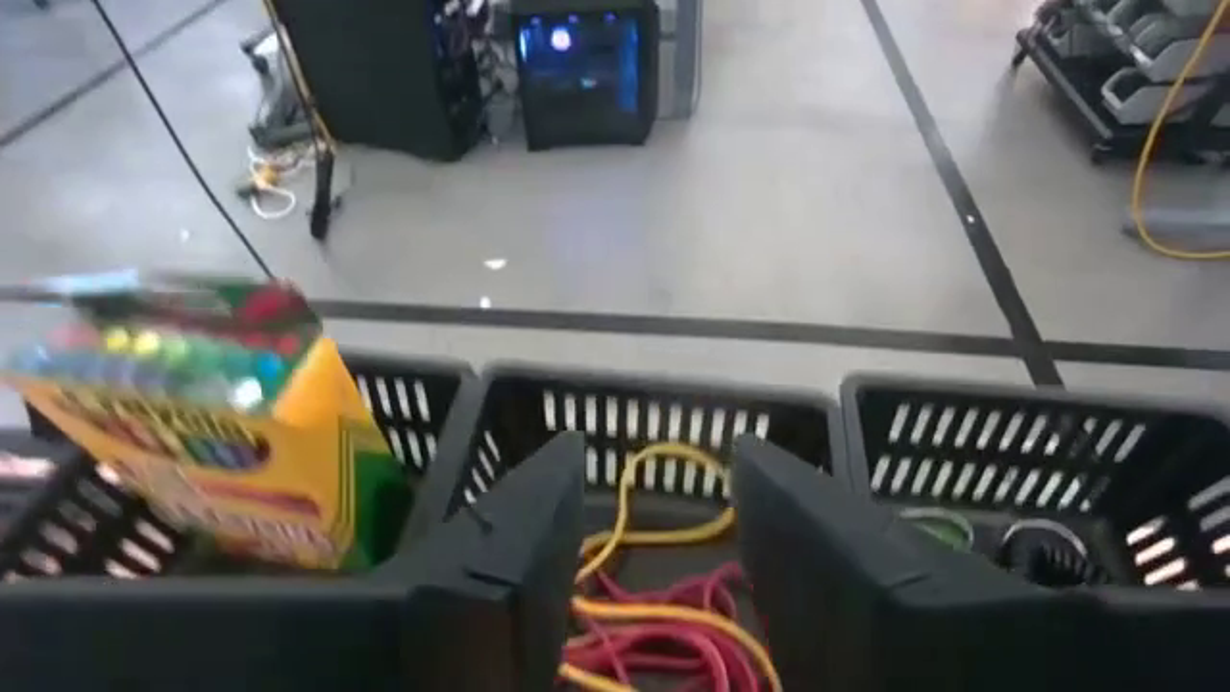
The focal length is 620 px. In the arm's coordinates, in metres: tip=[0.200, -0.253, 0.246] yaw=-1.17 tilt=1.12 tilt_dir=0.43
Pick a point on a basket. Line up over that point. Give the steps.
Basket: at (1104, 464)
Going straight down, the gripper lands at: (664, 644)
Gap right in the picture ≈ 0.141 m
Gap up in the picture ≈ 0.047 m
Picture right, in the arm's axes = (cos(yaw), sin(yaw)) = (cos(-1.17), sin(-1.17)) = (0.390, -0.921)
Picture up, in the arm's axes = (-sin(yaw), cos(yaw)) = (0.921, 0.390)
Move = gap right × picture right + gap up × picture up = 0.141 × (0.390, -0.921) + 0.047 × (0.921, 0.390) = (0.098, -0.112) m
Goal = tip + move = (0.200, -0.253) + (0.098, -0.112) = (0.298, -0.365) m
Distance to move = √(0.098² + (-0.112)²) = 0.149 m
Lined up already (within 0.02 m)? 0.149 ≥ 0.02, so no
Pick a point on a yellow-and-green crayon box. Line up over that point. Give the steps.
Yellow-and-green crayon box: at (189, 381)
Going straight down, the gripper lands at: (664, 644)
Gap right in the picture ≈ -0.105 m
Gap up in the picture ≈ 0.027 m
Picture right, in the arm's axes = (cos(yaw), sin(yaw)) = (cos(-1.17), sin(-1.17)) = (0.390, -0.921)
Picture up, in the arm's axes = (-sin(yaw), cos(yaw)) = (0.921, 0.390)
Move = gap right × picture right + gap up × picture up = -0.105 × (0.390, -0.921) + 0.027 × (0.921, 0.390) = (-0.016, 0.107) m
Goal = tip + move = (0.200, -0.253) + (-0.016, 0.107) = (0.184, -0.146) m
Distance to move = √((-0.016)² + 0.107²) = 0.108 m
Lined up already (within 0.02 m)? 0.108 ≥ 0.02, so no
